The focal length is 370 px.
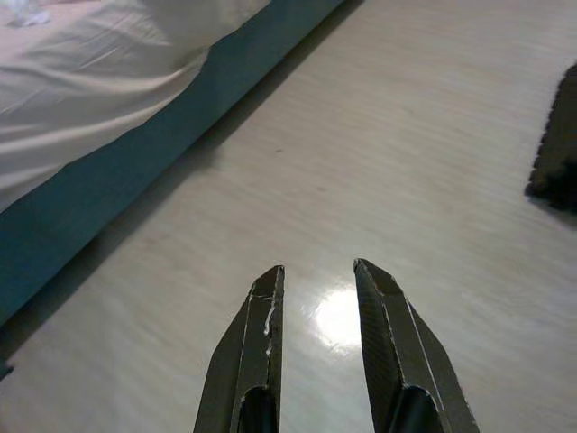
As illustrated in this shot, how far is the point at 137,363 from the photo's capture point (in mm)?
774

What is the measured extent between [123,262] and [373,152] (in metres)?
0.719

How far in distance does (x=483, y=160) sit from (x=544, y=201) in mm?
183

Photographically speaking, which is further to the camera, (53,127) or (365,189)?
(365,189)

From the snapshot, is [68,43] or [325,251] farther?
[325,251]

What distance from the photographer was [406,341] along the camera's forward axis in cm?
7.7

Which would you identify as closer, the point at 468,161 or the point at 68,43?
the point at 68,43

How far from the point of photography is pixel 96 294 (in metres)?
0.848

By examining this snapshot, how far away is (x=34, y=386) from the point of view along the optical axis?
76.9 cm

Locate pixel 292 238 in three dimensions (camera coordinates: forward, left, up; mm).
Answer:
(899, -1, -56)

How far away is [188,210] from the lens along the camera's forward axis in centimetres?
96.0

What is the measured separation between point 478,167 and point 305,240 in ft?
1.709

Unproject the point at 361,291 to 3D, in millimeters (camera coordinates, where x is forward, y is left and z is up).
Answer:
(106, -20, -22)

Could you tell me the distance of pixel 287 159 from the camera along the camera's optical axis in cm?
105.4

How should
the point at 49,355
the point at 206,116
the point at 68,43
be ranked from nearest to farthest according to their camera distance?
the point at 68,43 → the point at 49,355 → the point at 206,116

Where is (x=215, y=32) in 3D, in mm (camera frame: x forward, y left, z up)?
(839, 173, 414)

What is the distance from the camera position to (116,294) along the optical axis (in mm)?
845

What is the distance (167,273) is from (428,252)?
2.013ft

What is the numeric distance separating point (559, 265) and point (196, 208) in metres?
0.876

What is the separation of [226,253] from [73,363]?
0.395 metres

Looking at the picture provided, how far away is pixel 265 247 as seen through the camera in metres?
0.889

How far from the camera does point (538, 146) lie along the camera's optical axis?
1.028 m

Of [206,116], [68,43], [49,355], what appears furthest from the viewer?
[206,116]
